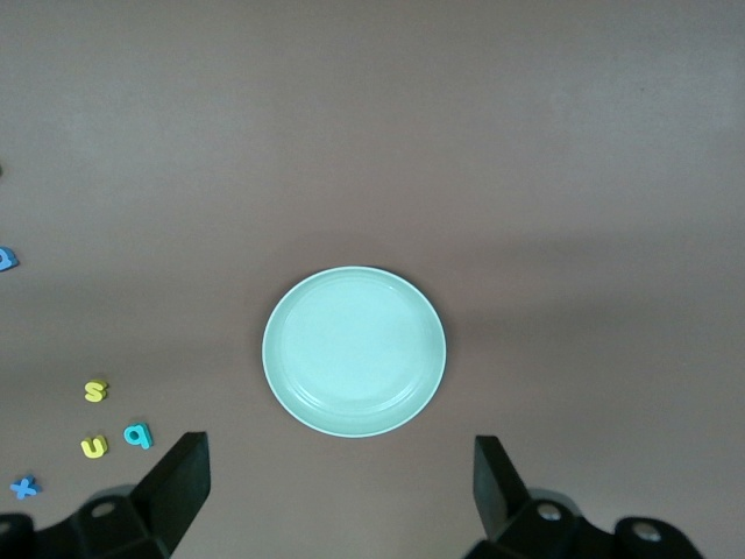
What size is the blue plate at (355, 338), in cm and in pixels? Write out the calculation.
True size ≈ 19.9 cm
Edge pixels: (263, 352), (445, 352)
Apparent size = 445 - 263 = 182 px
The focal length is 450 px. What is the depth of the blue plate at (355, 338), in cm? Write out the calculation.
Distance from the camera = focal length · true size / apparent size = 450 · 19.9 / 182 = 49.2 cm
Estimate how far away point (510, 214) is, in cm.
47.9
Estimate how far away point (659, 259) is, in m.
0.49
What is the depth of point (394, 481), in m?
0.56
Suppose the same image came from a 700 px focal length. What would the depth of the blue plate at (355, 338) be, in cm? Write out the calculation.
Distance from the camera = focal length · true size / apparent size = 700 · 19.9 / 182 = 76.5 cm
